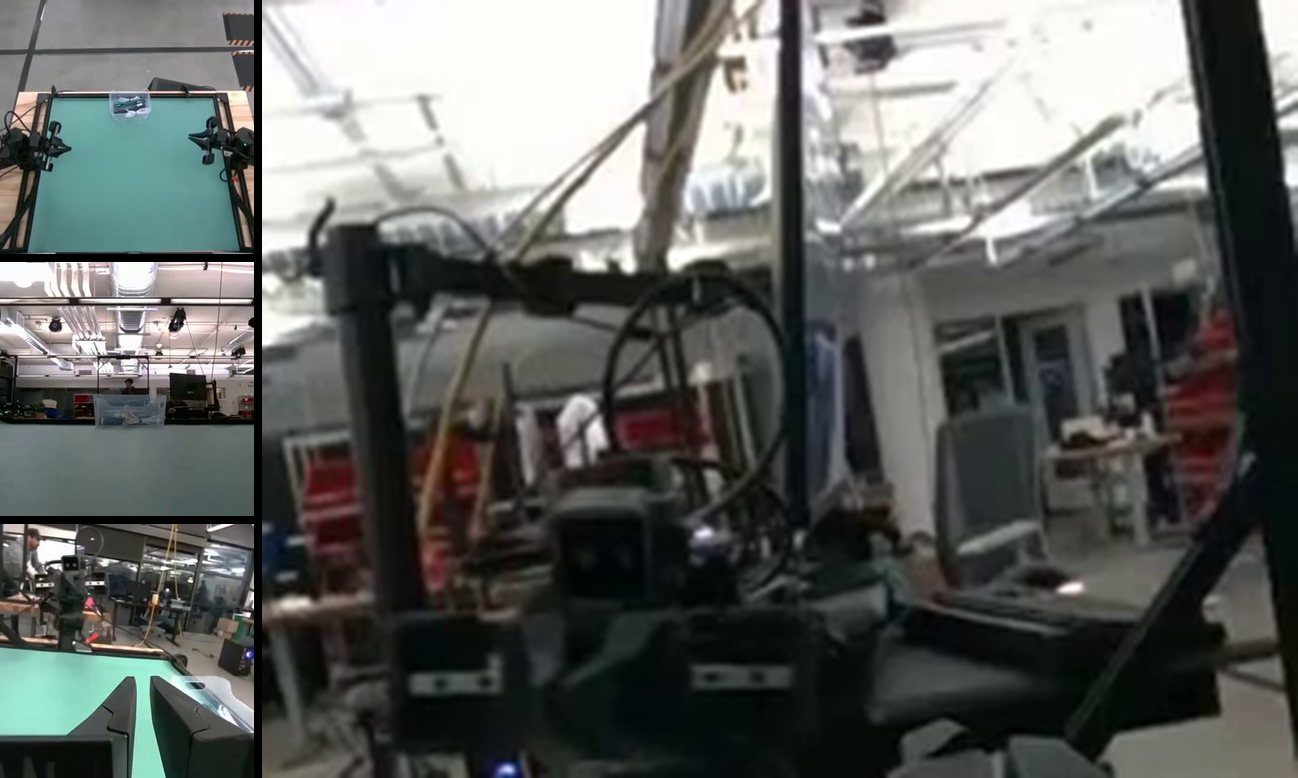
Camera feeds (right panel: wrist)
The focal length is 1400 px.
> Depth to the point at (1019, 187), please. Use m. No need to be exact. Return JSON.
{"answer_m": 4.4}
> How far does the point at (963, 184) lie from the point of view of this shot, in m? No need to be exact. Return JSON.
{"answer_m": 4.4}
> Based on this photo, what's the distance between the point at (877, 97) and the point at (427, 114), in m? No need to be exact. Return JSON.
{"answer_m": 1.4}
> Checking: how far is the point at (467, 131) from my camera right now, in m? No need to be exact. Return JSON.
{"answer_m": 4.6}
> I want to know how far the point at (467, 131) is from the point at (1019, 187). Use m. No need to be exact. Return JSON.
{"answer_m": 1.8}
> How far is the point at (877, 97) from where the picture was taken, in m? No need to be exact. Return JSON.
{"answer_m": 4.4}
